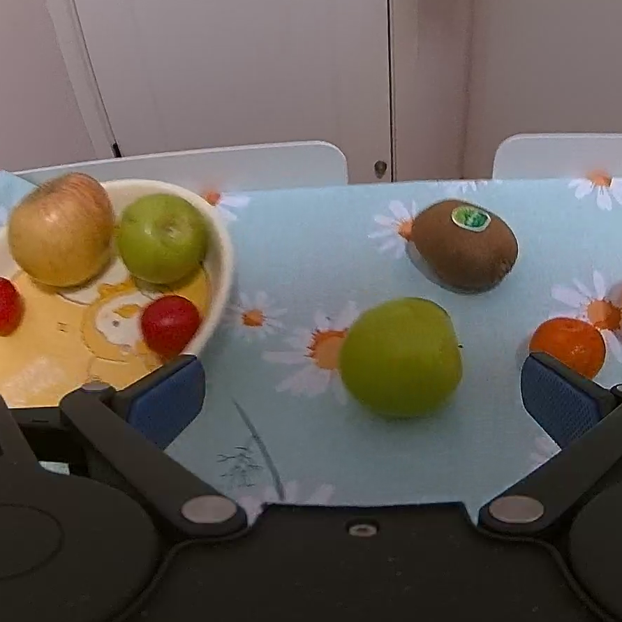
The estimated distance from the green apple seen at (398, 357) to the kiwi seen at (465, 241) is 9.1 centimeters.
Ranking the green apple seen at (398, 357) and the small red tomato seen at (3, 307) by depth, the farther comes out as the small red tomato.
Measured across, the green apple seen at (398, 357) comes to 5.3 centimeters.
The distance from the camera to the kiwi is 27.9 centimeters.
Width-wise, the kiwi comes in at 4.8 centimeters.
